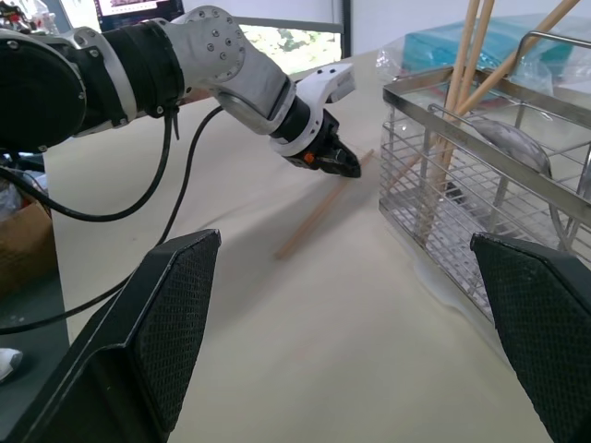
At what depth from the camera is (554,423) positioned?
6.8 centimetres

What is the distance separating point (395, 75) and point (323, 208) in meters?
0.403

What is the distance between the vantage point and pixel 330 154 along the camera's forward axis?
15.51 inches

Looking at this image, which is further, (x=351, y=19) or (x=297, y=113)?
(x=351, y=19)

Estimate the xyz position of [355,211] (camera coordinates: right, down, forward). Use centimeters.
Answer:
(6.7, -0.8, 38.8)

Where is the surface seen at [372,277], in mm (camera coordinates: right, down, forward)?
(69, 49, 313)

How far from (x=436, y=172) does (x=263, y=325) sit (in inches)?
7.14

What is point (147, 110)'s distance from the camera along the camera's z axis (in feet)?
0.875

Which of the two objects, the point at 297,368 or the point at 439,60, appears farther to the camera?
the point at 439,60

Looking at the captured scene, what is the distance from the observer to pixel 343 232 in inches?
14.30

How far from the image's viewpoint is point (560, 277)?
6.8cm

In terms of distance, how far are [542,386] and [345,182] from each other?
0.370 m

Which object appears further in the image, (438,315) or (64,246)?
(64,246)

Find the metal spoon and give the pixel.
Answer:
(503, 138)

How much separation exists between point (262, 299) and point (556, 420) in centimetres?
25.0

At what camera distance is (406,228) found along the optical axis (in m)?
0.342

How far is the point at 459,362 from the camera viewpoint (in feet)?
0.804

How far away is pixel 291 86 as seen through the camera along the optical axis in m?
0.335
